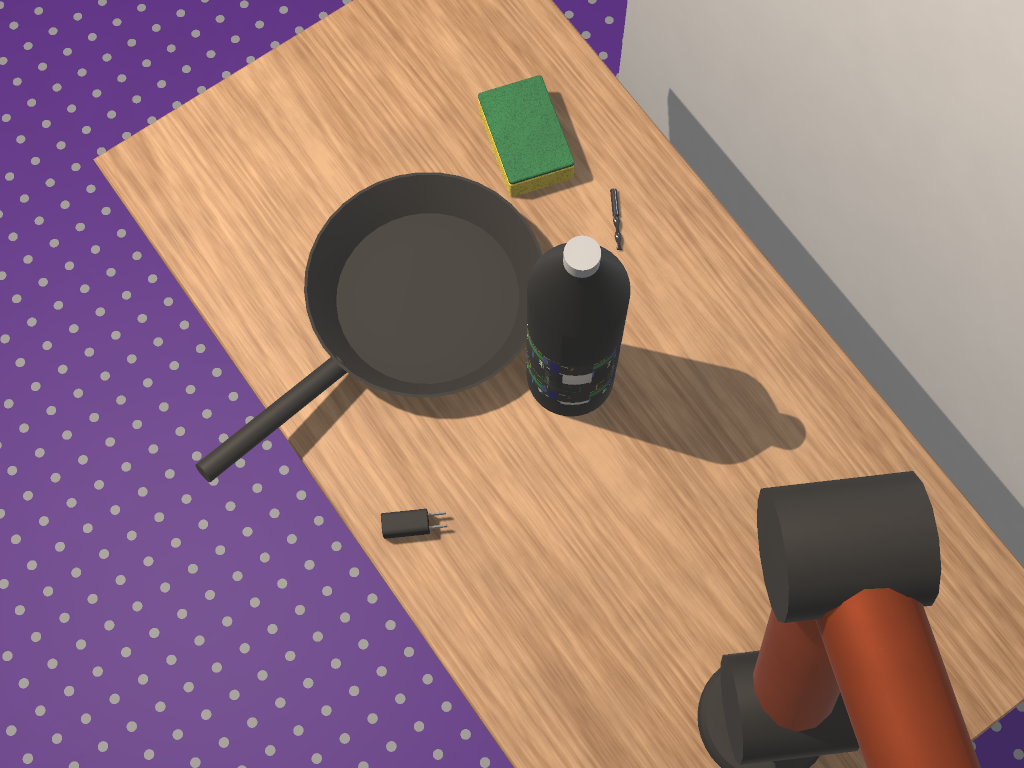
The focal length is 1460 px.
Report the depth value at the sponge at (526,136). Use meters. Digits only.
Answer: 1.51
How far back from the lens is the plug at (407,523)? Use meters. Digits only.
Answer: 1.40
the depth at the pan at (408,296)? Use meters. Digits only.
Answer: 1.49
